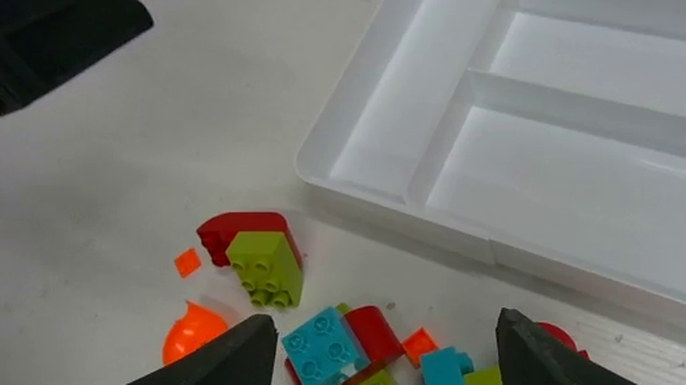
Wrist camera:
Operator: Camera-to-red lego at (218,230) range?
Robot: Along the camera's viewing axis, the red lego at (218,230) is 13.1 inches out.
Operator: please estimate depth for the yellow-green lego at (263,263)
Robot: In camera coordinates, the yellow-green lego at (263,263) has a depth of 12.2 inches.
Operator: Give me the width of the yellow-green lego at (263,263), please.
Robot: The estimated width of the yellow-green lego at (263,263) is 1.4 inches.
Operator: What is the distance between the yellow-green lego at (263,263) and the red lego at (218,230), measured point to point?
Robot: Between the yellow-green lego at (263,263) and the red lego at (218,230), the distance is 1.8 inches.
Operator: How much does the yellow-green lego at (263,263) measure along its longest side?
Robot: In real life, the yellow-green lego at (263,263) is about 2.1 inches long.
